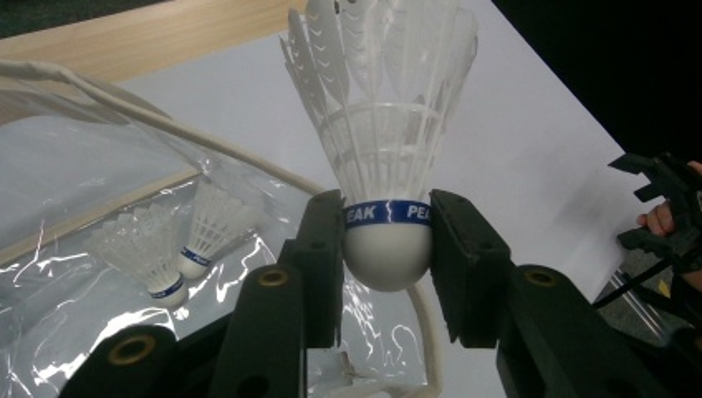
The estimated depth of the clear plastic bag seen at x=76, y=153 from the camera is 32 cm.
